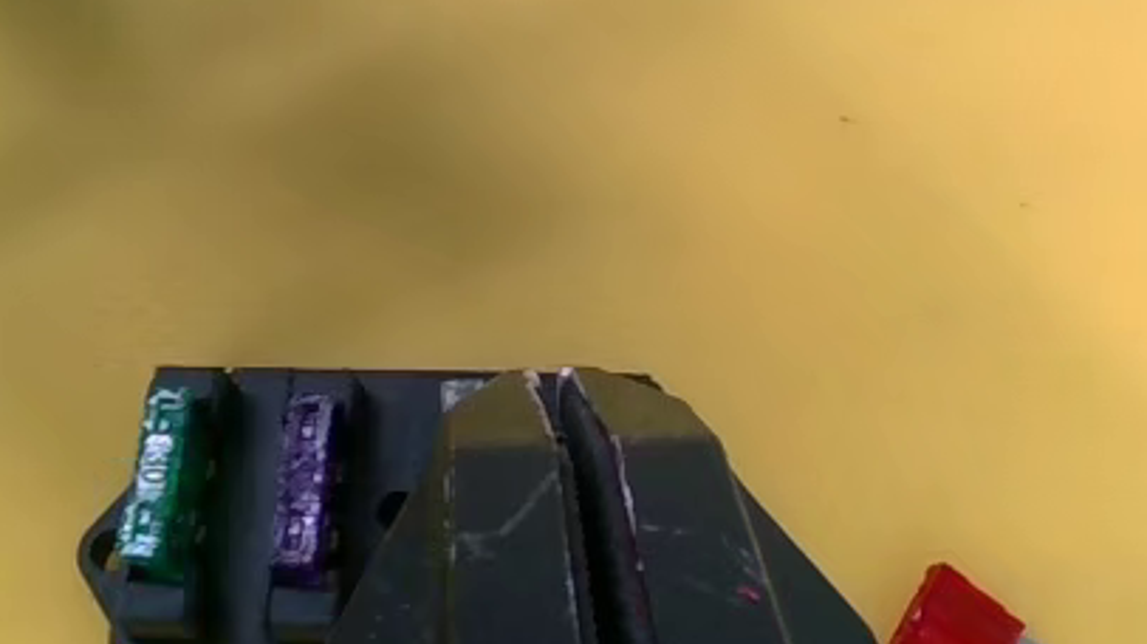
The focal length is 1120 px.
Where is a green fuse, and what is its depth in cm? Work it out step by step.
Pixel: (156, 535)
Edges: (147, 579), (188, 394)
Size in pixels = sqrt((188 - 147)^2 + (579 - 394)^2) = 189 px
Actual size ≈ 2.2 cm
Distance = focal length * actual size / size in pixels = 1120 * 2.2 / 189 = 13.0 cm
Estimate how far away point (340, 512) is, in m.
0.13
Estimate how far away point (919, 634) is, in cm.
13.9
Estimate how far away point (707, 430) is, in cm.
7.9
